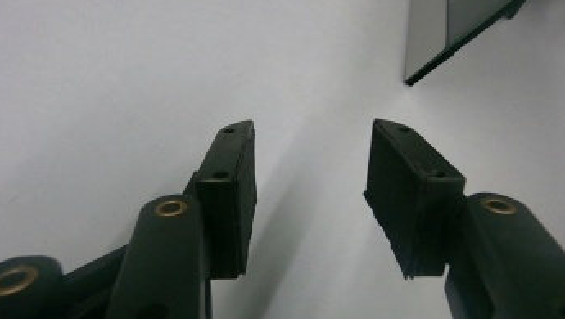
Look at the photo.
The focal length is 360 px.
### Quick one: depth of pixel (316, 8)? Use cm. A rough figure will do. Digits only.
20

### How far away does the blade at (474, 10) sit from the point where this was shot? Use cm. A rough figure will do. Digits only.
16

### Which is further off, pixel (235, 149) or pixel (271, 259)?
pixel (271, 259)

### What is the Euclidean distance between pixel (441, 287) and the blade at (474, 10)? Use cm. A rough figure will do. Digits only.
12

### Camera distance of pixel (516, 226)? Use cm. A rough figure will do. Digits only.
7

### Find the depth of pixel (459, 107). Use cm. A rough figure will do. Digits only.
19

